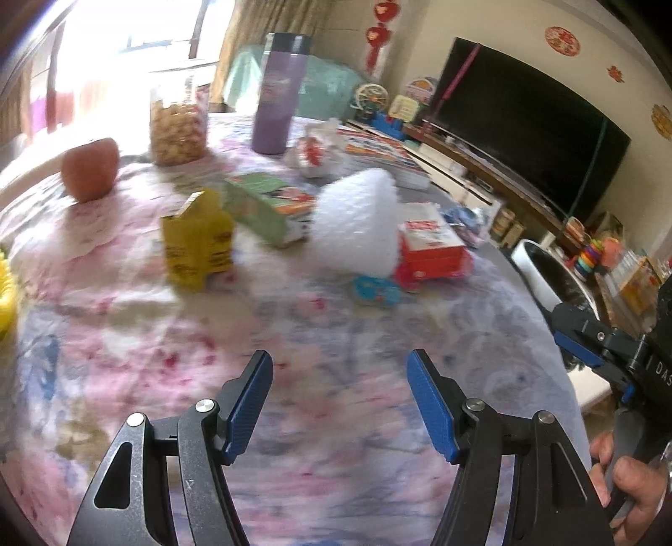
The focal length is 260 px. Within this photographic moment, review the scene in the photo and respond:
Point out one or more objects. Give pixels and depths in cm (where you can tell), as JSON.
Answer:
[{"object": "TV", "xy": [525, 122], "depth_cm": 93.4}, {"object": "snack jar", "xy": [178, 122], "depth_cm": 24.7}, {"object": "white foam net", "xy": [361, 222]}, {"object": "crushed yellow carton", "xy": [198, 239], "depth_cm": 14.3}, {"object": "apple", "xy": [90, 167]}, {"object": "blue wrapper", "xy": [375, 290], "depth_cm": 19.9}]

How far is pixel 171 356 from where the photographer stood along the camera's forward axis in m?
0.133

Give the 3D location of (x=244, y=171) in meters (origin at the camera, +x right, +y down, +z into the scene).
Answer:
(-0.122, -0.152, 0.297)

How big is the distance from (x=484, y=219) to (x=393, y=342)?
0.212m

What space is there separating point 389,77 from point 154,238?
2.138 m

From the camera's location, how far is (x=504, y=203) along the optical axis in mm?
1179

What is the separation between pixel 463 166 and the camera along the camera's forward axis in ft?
3.969

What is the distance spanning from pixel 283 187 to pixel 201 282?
0.115 meters

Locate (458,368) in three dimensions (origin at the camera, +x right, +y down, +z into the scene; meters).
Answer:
(0.090, 0.060, 0.177)

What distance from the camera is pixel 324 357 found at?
16.1cm

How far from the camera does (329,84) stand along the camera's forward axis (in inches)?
55.18

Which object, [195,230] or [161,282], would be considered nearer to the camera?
[195,230]

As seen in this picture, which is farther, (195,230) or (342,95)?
(342,95)

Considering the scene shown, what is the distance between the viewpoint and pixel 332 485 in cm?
10.9

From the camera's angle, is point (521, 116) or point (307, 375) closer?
point (307, 375)

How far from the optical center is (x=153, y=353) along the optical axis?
0.424ft

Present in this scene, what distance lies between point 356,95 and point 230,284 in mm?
1858

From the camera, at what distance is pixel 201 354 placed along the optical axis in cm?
14.0
